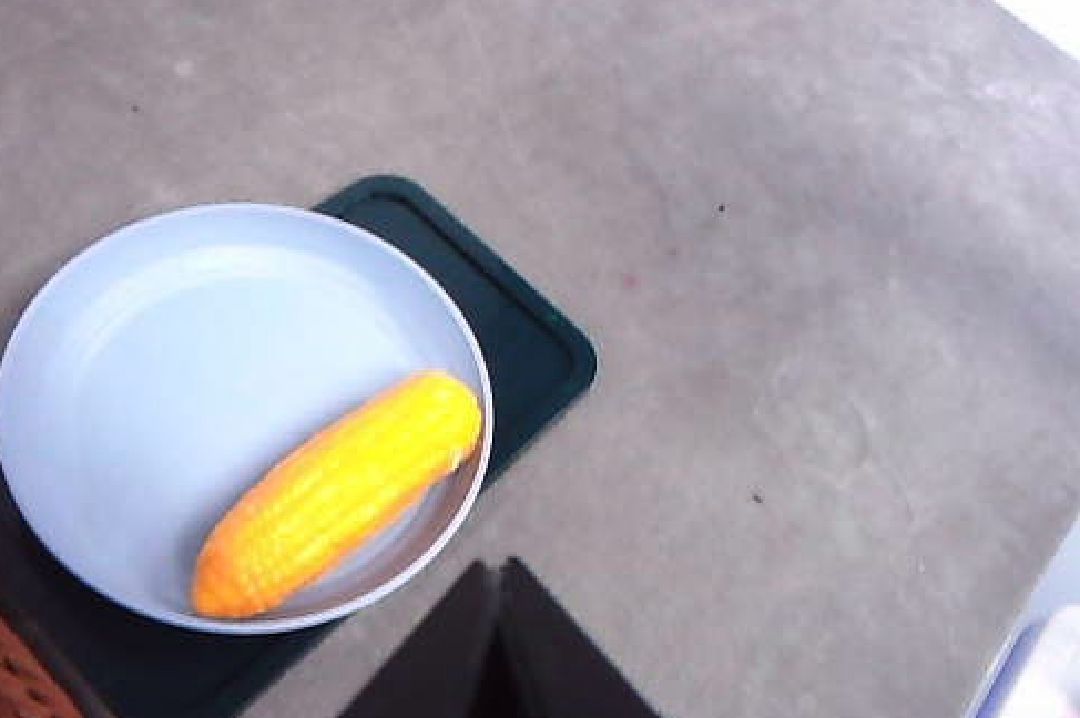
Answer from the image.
Vertical direction of the plate located at (211, 331) from the corn in the frame: up
Answer: to be horizontally centred in the photo, the plate located at (211, 331) moves right.
